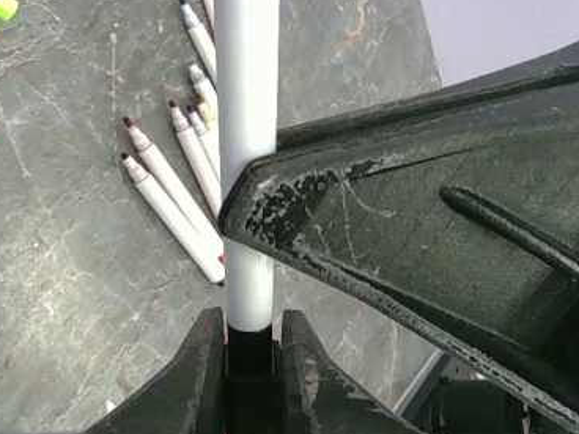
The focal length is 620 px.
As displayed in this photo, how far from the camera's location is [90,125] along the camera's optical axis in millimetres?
267

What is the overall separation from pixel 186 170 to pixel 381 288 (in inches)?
8.64

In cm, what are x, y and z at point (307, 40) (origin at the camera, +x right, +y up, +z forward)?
(1.3, 12.8, 45.3)

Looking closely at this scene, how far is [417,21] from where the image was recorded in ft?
2.20

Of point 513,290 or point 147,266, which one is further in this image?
point 147,266

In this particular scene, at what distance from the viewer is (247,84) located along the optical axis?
0.09 metres

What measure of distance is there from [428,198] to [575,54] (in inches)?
1.66

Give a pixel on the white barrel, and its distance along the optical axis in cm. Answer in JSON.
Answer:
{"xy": [250, 102], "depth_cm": 9.5}

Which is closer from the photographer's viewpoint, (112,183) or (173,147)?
(112,183)

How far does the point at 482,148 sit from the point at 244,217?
40 mm

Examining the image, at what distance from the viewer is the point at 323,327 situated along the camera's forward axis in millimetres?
397

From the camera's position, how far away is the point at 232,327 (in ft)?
0.38

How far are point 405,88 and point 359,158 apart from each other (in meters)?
0.53

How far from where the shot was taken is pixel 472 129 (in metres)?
0.10

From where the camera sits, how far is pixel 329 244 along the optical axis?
0.10 metres

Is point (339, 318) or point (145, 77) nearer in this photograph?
point (145, 77)

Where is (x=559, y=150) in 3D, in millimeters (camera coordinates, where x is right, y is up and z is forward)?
(44, 11, 102)

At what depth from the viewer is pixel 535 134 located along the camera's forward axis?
98 millimetres
